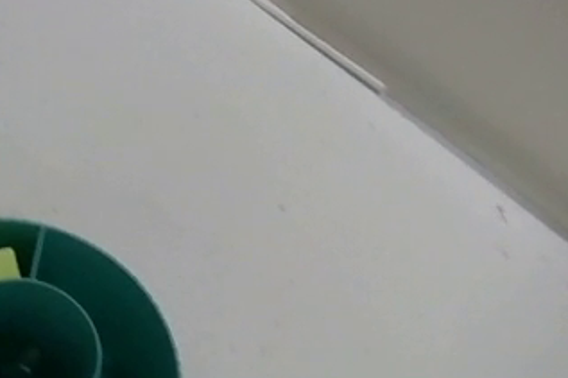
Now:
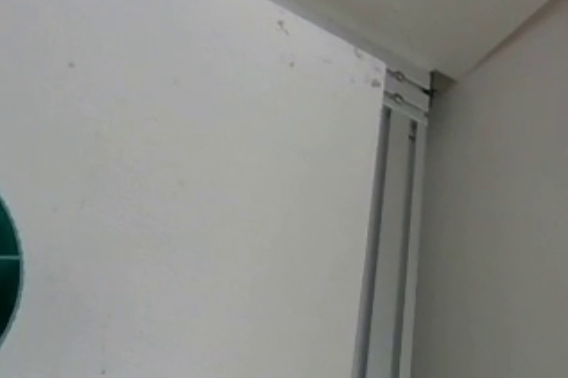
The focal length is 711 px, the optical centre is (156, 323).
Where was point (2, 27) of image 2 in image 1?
[223, 159]
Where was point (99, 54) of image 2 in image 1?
[310, 203]
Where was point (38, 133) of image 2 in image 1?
[234, 268]
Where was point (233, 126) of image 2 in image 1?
[433, 304]
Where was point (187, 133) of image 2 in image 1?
[383, 301]
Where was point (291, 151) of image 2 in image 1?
[489, 344]
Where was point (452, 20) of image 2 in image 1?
out of view
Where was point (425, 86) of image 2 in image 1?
out of view
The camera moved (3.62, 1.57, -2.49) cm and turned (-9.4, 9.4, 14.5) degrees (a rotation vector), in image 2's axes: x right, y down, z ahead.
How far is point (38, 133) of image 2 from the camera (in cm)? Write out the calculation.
Match in image 1: (234, 268)
Lens distortion: small
Corrected for the turn = (234, 268) rotated by (9.4, -9.4, -14.5) degrees = (87, 146)
Parallax in x = 87 - 38 = 49 px
Pixels from centre = 87 - 156 = -69 px
Depth = (focal length * move right - pixels from centre * move ahead) / parallax = (711 * 3.62 - (-69) * (-2.49)) / 49 = (2573.82 - 171.81) / 49 = 2402.01 / 49 = 49.0 cm
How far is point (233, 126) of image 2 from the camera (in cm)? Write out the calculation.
Match in image 1: (433, 304)
Lens distortion: small
Corrected for the turn = (433, 304) rotated by (9.4, -9.4, -14.5) degrees = (284, 137)
Parallax in x = 284 - 233 = 51 px
Pixels from centre = 284 - 156 = 128 px
Depth = (focal length * move right - pixels from centre * move ahead) / parallax = (711 * 3.62 - 128 * (-2.49)) / 51 = (2573.82 - (-318.72)) / 51 = 2892.54 / 51 = 56.7 cm
